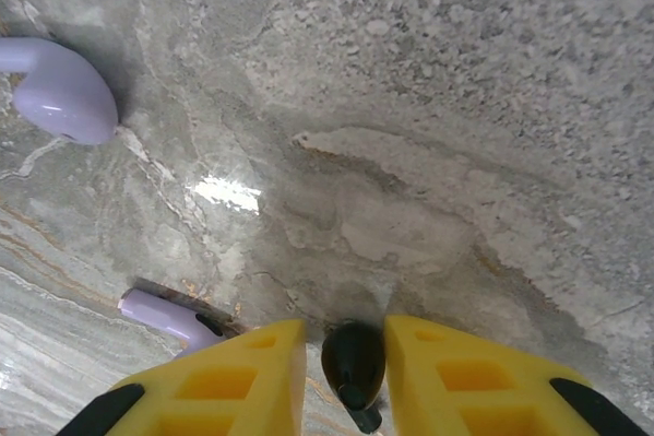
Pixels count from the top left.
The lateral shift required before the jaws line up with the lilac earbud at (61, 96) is five centimetres left.
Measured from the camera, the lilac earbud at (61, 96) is seven centimetres away.
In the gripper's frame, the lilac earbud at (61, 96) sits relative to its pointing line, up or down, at five centimetres up.
